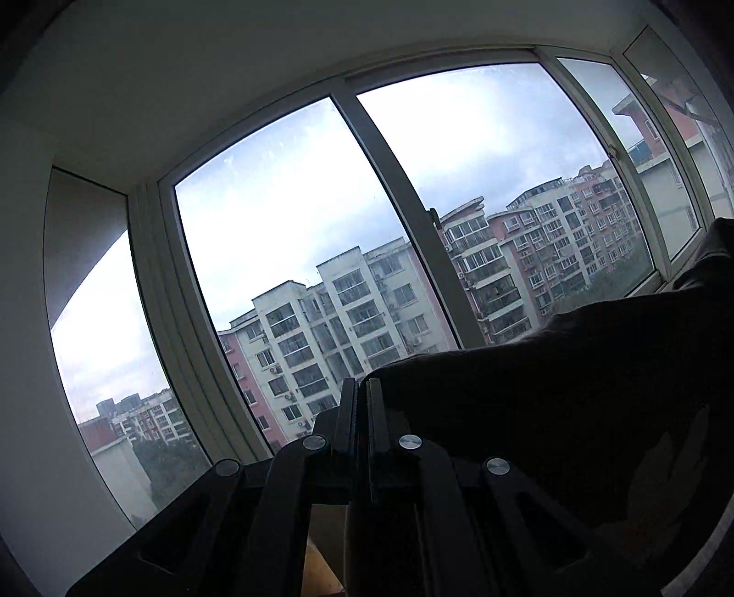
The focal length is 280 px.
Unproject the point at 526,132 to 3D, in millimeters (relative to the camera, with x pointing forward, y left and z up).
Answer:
(584, -457, 495)

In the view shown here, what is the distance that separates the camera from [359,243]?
70.2 cm

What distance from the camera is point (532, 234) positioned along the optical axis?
62.7 centimetres

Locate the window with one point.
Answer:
(294,239)

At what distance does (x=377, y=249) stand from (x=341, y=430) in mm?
642

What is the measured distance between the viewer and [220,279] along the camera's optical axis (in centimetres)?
75.3

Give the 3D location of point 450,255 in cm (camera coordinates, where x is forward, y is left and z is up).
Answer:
(66.8, -21.1, 13.1)

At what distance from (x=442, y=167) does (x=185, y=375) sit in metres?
0.891

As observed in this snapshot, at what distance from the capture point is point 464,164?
0.635 meters

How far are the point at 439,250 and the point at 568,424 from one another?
1.863 ft

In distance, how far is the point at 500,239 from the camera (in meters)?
0.645

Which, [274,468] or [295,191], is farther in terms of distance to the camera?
[295,191]

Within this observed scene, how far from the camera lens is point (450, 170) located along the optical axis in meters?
0.644

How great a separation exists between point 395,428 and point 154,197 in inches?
40.88

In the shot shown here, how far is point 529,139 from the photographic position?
23.04 inches

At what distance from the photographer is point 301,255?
727mm

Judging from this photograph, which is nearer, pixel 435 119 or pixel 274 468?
pixel 274 468

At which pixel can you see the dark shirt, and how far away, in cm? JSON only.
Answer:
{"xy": [574, 391], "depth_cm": 13.6}
